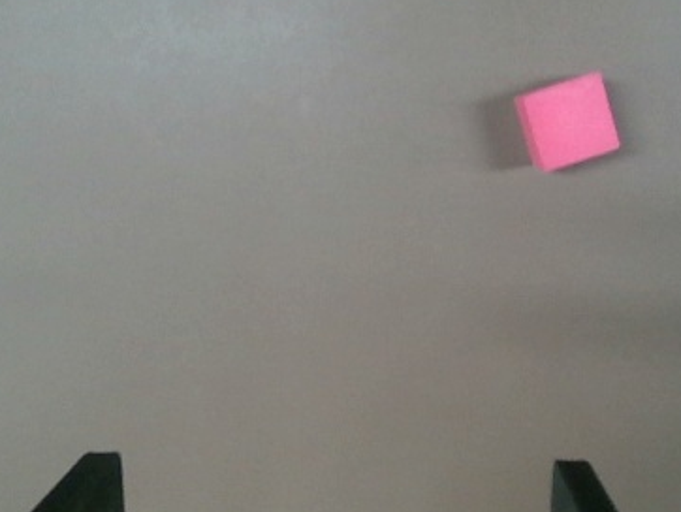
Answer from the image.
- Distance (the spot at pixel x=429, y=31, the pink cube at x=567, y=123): 14 cm
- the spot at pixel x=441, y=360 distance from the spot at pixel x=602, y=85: 27 cm
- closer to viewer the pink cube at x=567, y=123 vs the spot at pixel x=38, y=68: The pink cube at x=567, y=123
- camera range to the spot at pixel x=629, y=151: 58 cm
